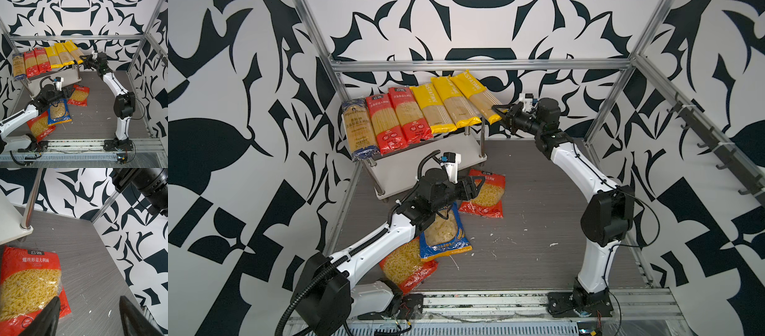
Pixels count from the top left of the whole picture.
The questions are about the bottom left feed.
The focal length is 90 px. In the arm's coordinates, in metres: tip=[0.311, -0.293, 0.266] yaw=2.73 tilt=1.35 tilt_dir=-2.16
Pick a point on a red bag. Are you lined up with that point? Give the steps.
Red bag: pixel (29, 278)
Spot straight below the gripper: (26, 333)
Offset right in the image: about -0.046 m (measured parallel to the ground, though from here the point appears right of the landing spot)
Offset up in the image: about 0.103 m
Image right, in the arm's axes = (cos(yaw), sin(yaw)) = (cos(2.73), sin(2.73)) = (-0.916, 0.400)
Image up, in the arm's axes = (-sin(yaw), cos(yaw)) = (-0.400, -0.916)
Move = offset right * image right + offset up * image up = -0.046 * (-0.916, 0.400) + 0.103 * (-0.400, -0.916) = (0.001, -0.113) m
Goal = tip + move = (0.311, -0.293) + (0.001, -0.113) = (0.312, -0.406) m
Distance to move = sqrt(0.001^2 + (-0.113)^2) = 0.113 m
Lined up (within 0.02 m)? 0.113 >= 0.02, so no
